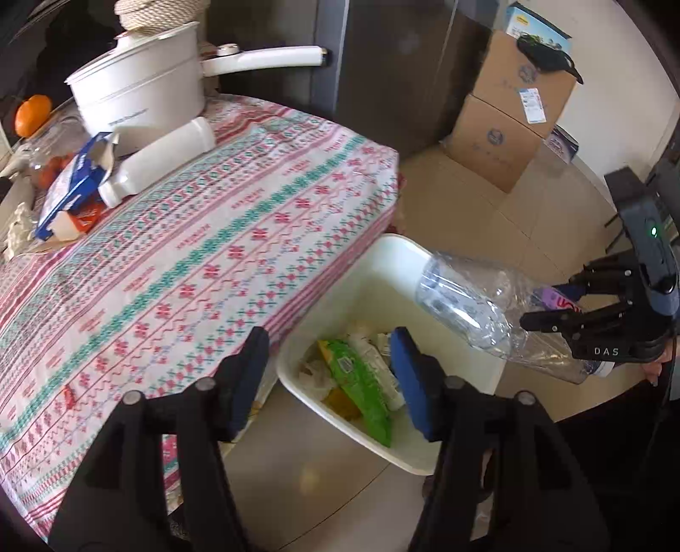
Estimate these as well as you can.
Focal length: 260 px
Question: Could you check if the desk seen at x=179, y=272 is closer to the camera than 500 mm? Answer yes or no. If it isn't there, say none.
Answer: yes

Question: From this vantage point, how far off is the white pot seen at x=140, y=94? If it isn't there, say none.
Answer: around 219 mm

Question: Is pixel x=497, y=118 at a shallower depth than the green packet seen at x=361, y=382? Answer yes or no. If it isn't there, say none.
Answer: no

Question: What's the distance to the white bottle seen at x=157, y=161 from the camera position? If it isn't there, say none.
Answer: around 244 mm

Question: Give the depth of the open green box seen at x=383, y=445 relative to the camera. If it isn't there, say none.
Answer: none

